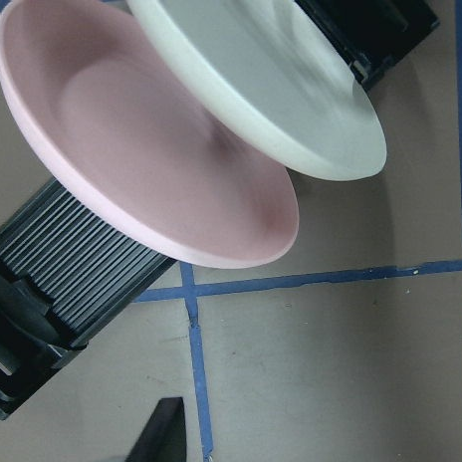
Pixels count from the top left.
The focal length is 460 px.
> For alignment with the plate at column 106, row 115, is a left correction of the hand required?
Yes
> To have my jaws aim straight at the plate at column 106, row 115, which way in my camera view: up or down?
up
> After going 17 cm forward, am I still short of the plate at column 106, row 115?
No
